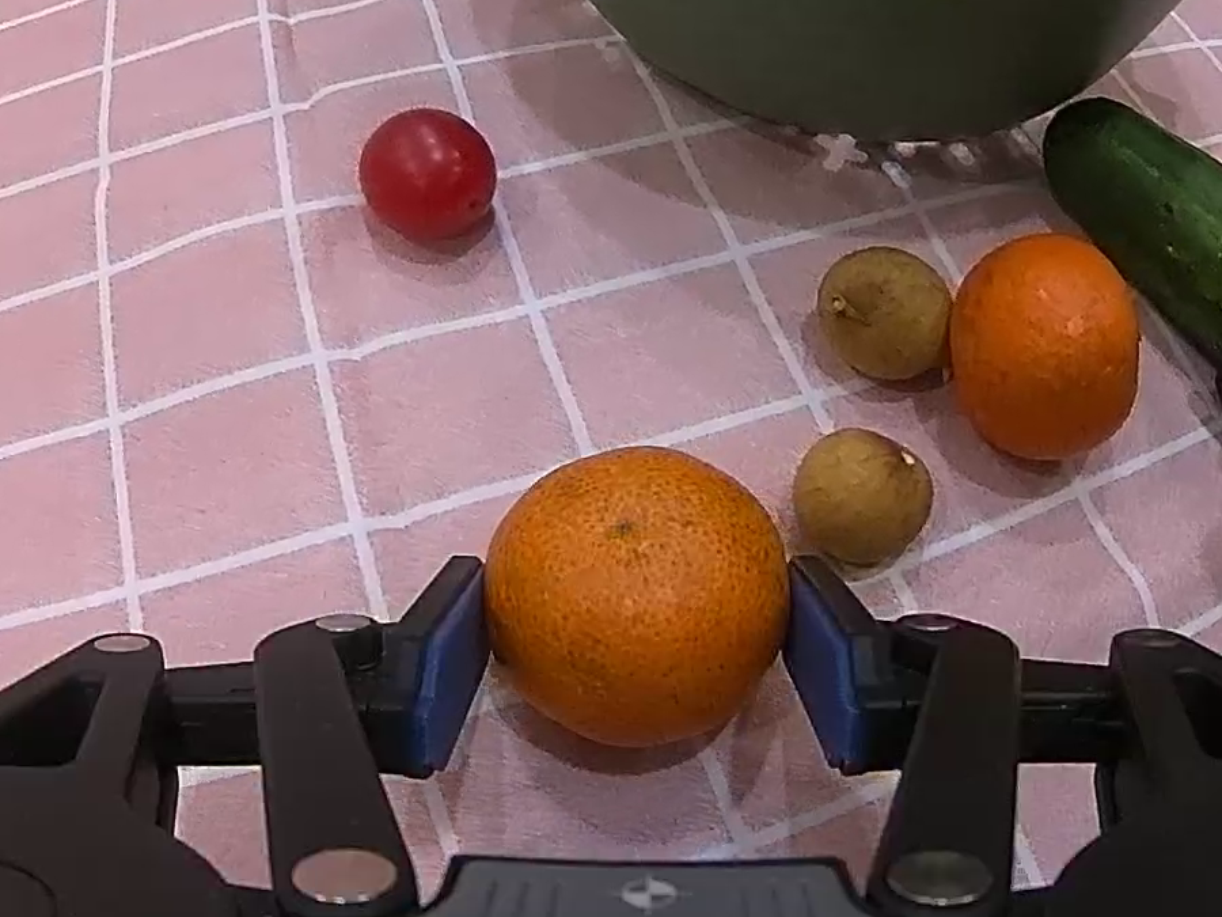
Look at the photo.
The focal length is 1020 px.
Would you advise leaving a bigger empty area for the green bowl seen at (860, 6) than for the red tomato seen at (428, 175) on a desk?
yes
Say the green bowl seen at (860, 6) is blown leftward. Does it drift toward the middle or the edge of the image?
the middle
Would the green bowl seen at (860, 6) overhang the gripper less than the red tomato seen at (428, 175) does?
no
